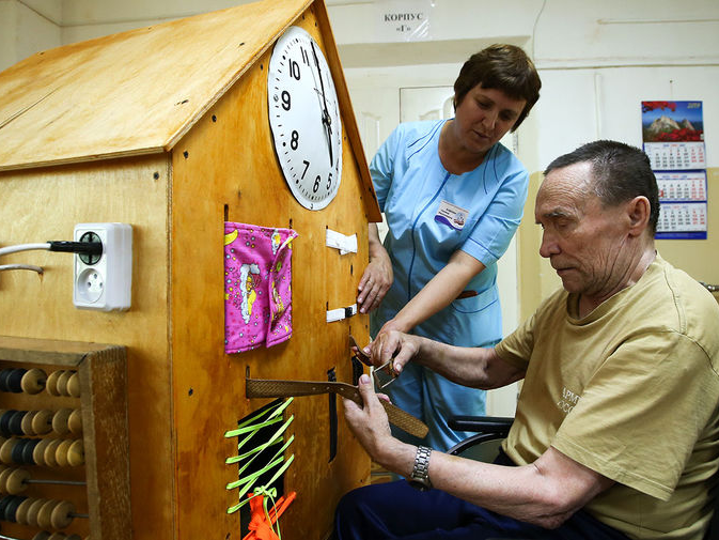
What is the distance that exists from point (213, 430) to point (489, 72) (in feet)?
4.01

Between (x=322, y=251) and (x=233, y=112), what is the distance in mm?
433

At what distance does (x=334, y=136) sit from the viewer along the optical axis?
118 cm

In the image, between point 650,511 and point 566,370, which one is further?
point 566,370

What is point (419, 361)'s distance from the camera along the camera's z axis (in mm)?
1443

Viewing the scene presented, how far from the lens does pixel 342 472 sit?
4.25 feet

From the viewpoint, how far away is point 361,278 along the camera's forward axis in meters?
1.40

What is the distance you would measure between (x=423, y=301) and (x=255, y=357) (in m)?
0.66

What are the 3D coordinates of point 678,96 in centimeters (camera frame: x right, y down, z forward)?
(202, -109, 273)

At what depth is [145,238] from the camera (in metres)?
0.64

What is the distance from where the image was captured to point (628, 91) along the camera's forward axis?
277cm

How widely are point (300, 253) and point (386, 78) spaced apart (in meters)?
2.43

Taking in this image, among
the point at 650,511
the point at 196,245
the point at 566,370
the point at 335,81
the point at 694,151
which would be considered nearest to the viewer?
the point at 196,245

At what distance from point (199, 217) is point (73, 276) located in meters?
0.19

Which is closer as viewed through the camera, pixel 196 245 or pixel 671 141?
pixel 196 245

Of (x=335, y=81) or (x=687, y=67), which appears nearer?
(x=335, y=81)

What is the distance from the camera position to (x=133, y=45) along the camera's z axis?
1.05 metres

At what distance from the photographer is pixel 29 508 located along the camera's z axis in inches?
28.3

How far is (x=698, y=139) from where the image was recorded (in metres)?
2.73

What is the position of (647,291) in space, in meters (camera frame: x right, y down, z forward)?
(0.61, 0.05, 0.92)

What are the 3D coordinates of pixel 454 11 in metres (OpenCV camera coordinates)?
(0.60, -1.63, 2.84)

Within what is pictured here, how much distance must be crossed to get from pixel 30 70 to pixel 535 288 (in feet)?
8.71

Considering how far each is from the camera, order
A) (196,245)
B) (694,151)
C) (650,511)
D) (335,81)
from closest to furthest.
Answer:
(196,245) → (650,511) → (335,81) → (694,151)
